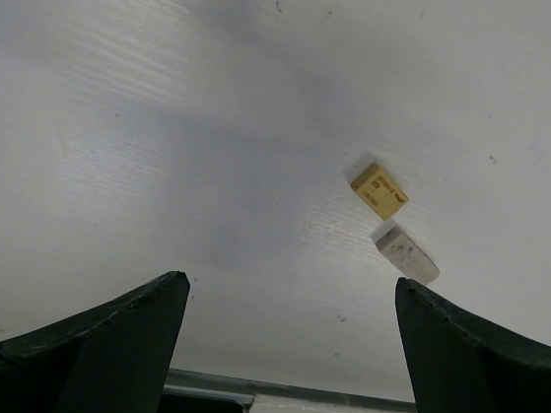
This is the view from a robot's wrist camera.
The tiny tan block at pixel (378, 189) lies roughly 12 centimetres from the fingertips.
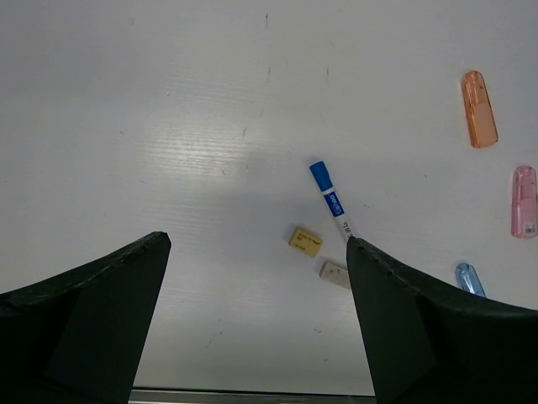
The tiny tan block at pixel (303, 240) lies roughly 23 centimetres from the fingertips.
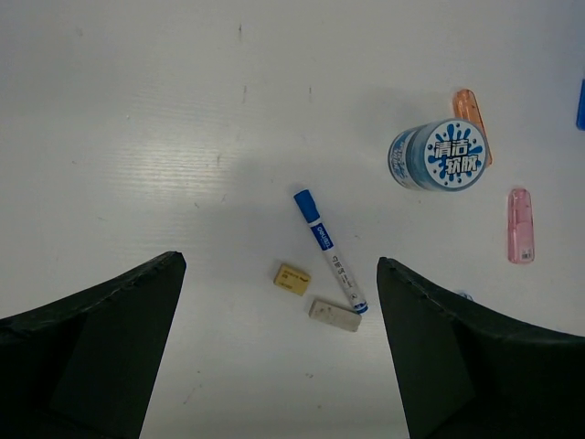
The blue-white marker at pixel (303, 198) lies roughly 21 centimetres from the fingertips.
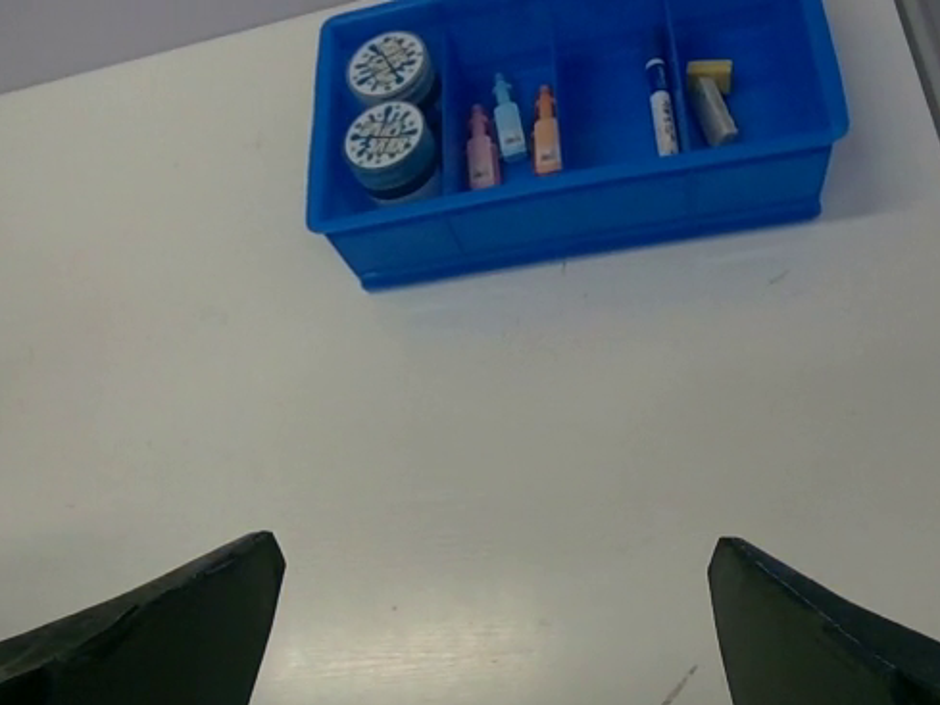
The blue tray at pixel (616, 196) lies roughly 39 centimetres from the fingertips.
